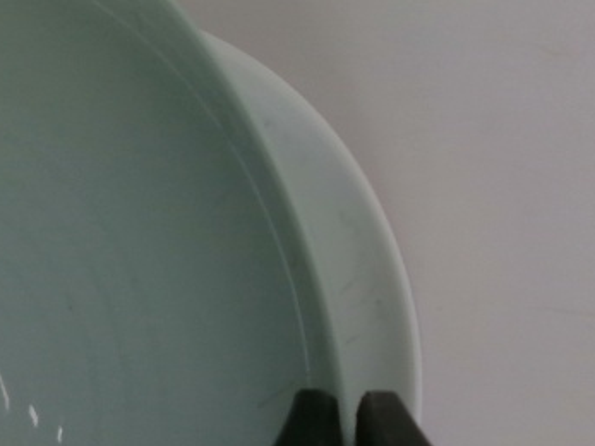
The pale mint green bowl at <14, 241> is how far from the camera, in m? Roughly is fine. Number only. 0.15
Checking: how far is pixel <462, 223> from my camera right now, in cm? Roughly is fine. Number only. 20
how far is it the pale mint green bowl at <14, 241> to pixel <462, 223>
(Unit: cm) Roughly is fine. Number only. 11
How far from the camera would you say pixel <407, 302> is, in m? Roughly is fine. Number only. 0.20
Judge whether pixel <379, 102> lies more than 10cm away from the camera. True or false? true
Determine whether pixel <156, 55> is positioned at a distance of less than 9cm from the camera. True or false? false
